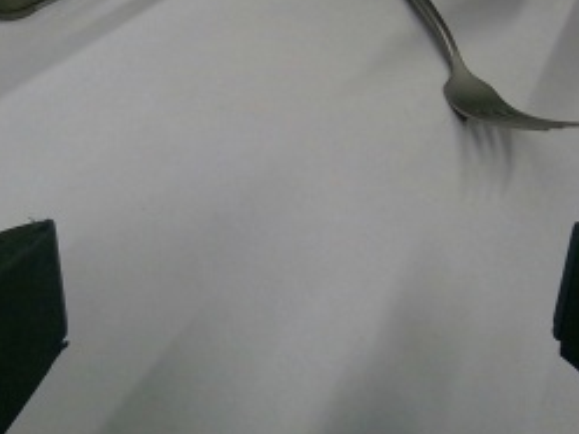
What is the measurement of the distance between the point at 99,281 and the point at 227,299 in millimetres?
35

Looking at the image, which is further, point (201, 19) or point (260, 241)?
point (201, 19)

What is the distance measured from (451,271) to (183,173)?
0.09 meters

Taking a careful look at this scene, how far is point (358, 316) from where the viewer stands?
14.1 centimetres

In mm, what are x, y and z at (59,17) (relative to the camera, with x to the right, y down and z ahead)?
(-92, -80, 196)

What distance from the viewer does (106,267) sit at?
0.447 feet

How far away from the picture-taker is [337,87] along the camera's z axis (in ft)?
0.65

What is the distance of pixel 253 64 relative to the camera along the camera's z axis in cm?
19.8

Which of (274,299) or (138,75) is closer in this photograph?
(274,299)

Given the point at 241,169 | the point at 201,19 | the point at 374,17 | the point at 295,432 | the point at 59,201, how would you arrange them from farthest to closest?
the point at 374,17, the point at 201,19, the point at 241,169, the point at 59,201, the point at 295,432

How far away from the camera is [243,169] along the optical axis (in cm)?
16.6

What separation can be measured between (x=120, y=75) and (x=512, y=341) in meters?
0.16

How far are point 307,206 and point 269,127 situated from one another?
36mm

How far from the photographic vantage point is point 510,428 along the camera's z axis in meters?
0.13

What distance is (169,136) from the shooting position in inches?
6.62

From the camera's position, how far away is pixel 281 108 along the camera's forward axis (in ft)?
0.61

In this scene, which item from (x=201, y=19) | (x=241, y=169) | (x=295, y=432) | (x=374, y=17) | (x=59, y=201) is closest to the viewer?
(x=295, y=432)

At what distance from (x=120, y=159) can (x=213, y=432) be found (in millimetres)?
88

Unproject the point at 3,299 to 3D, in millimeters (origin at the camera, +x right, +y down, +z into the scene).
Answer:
(-40, 12, 68)

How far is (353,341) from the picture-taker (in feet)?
0.45

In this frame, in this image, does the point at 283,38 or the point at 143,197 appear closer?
the point at 143,197

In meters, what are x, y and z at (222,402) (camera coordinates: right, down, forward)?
(-0.016, 0.044, 0.121)
